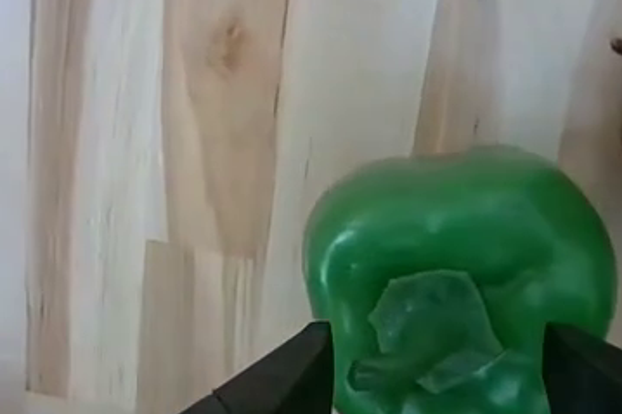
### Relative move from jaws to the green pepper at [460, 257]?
right: 0.2 in / up: 0.5 in / forward: 0.5 in

